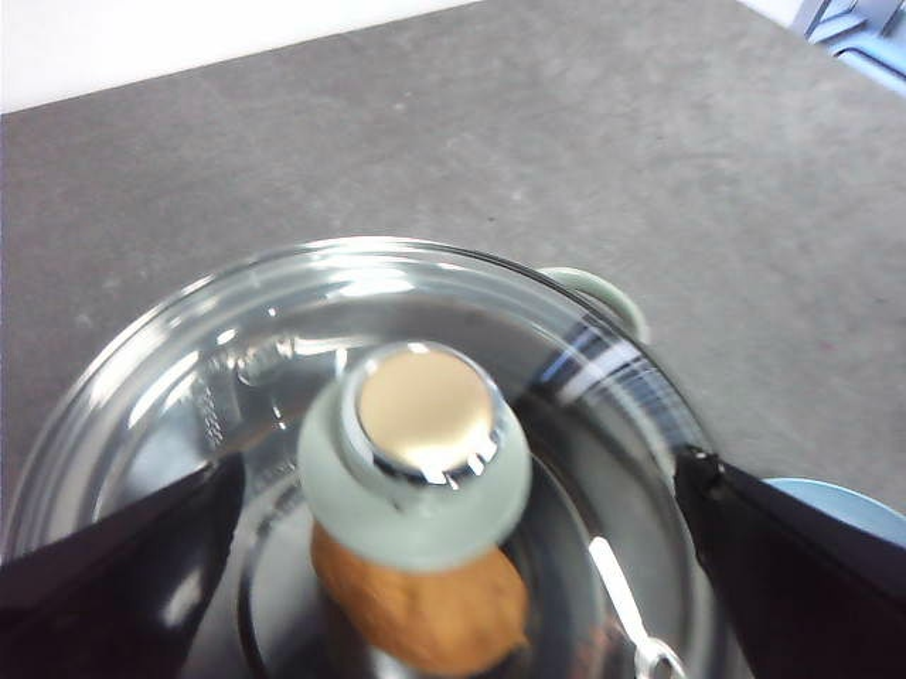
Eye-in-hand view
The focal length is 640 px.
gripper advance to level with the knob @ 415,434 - 4.3 centimeters
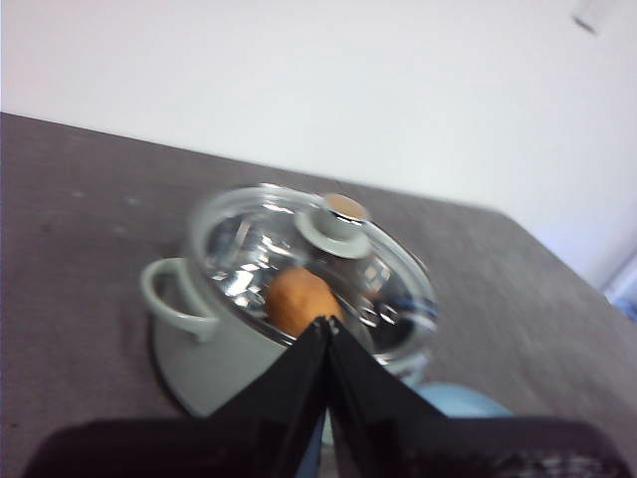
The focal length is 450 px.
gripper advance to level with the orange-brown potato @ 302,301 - 24.1 centimeters
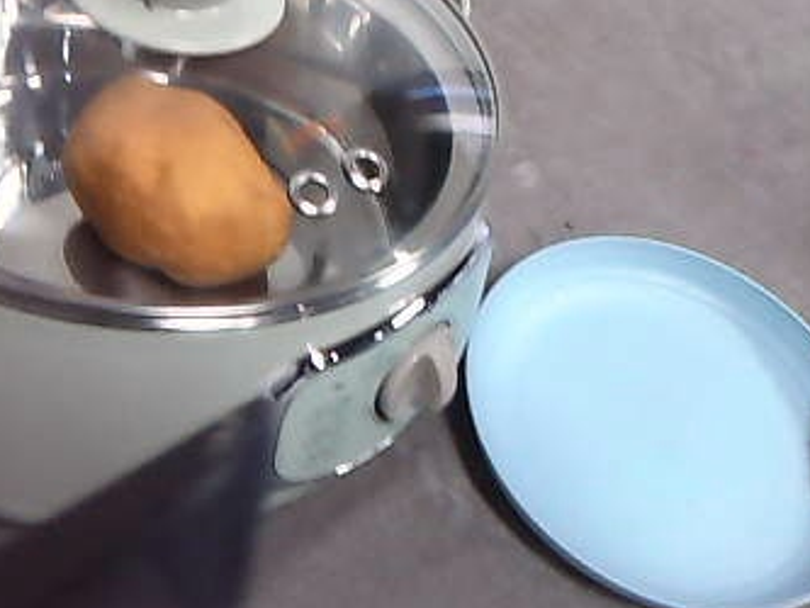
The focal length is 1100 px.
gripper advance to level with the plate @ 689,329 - 38.1 centimeters
